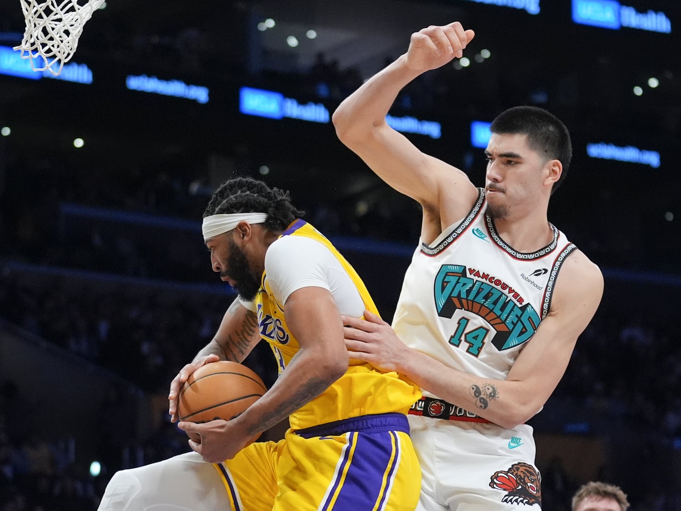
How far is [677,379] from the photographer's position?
123 ft

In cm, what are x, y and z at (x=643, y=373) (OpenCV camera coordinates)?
(608, 237, 3753)

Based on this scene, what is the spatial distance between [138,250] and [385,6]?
12.3 meters

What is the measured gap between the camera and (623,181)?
45.2 m

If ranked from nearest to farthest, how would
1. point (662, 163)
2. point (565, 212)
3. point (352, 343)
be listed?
1. point (352, 343)
2. point (662, 163)
3. point (565, 212)

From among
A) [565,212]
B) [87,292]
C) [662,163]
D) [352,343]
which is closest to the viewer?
[352,343]

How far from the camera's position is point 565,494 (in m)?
28.7

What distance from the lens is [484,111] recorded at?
41.7m

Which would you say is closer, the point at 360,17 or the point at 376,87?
the point at 376,87

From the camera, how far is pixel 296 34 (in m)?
48.5

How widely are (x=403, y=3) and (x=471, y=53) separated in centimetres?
643

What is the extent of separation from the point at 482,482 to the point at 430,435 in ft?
1.26

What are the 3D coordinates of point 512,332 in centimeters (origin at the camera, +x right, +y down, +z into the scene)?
(72, 33, 788)

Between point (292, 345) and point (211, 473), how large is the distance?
2.30 feet

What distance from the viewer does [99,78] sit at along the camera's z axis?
1335 inches

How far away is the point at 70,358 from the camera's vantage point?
28802 mm

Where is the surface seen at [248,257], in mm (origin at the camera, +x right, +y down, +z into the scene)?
(-363, 7, 7419)

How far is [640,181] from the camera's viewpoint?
146ft

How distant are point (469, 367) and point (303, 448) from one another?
40.5 inches

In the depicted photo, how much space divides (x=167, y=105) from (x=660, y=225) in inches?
767

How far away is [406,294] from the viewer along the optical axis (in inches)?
320

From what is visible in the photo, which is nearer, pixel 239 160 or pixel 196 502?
pixel 196 502

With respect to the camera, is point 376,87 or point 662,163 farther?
point 662,163
